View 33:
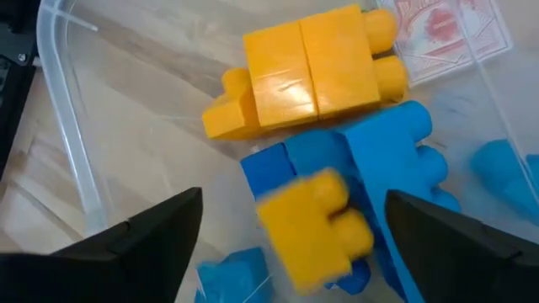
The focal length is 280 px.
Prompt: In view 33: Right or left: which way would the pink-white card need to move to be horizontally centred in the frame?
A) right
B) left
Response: B

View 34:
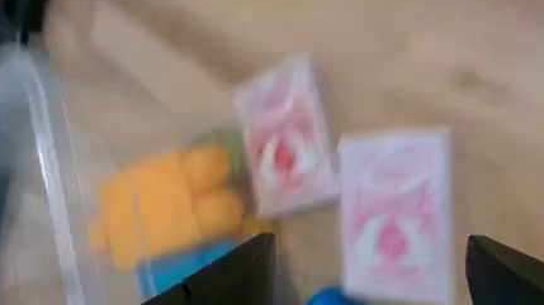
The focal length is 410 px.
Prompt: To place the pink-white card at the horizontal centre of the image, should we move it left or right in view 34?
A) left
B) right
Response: A

